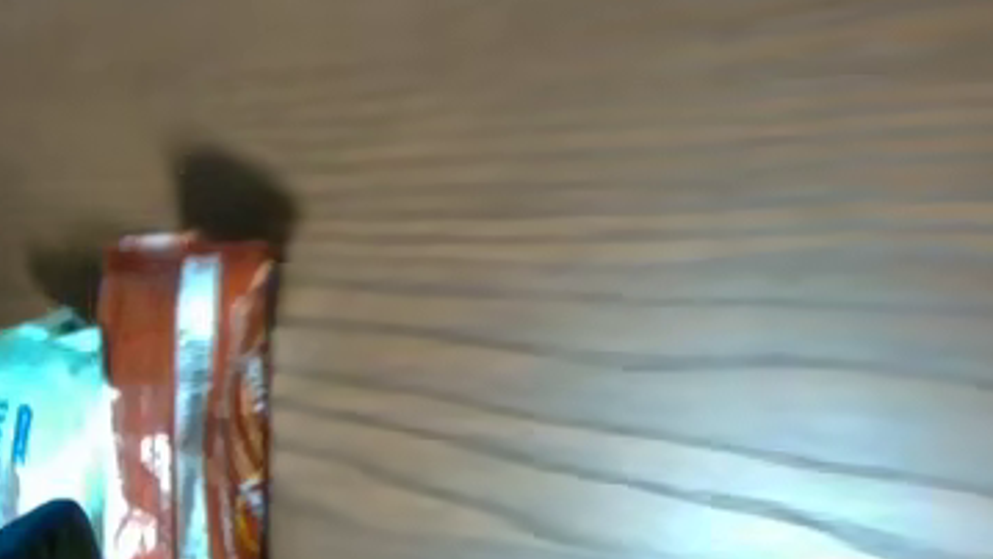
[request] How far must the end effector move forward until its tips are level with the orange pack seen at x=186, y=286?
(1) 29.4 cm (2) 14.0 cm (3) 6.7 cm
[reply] 2
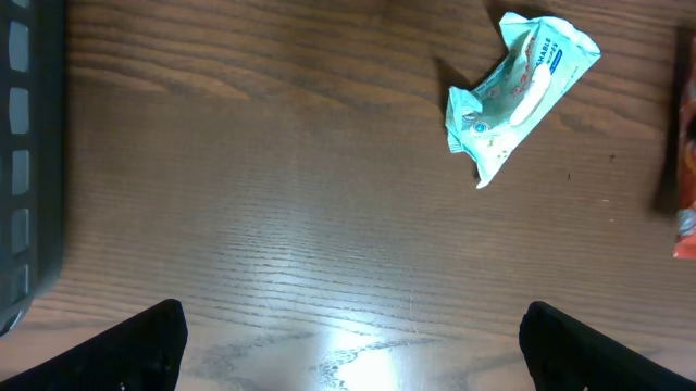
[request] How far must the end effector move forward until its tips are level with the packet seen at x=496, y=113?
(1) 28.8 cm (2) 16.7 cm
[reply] 2
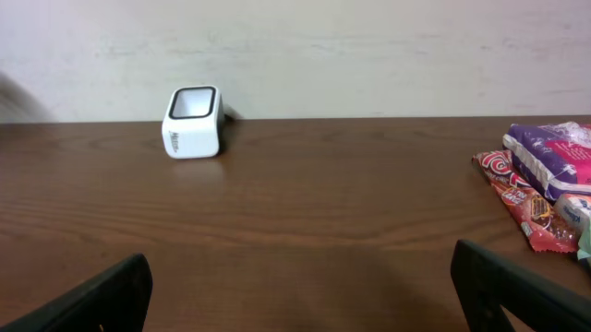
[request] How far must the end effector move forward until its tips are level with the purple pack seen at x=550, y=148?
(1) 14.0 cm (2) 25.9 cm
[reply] 2
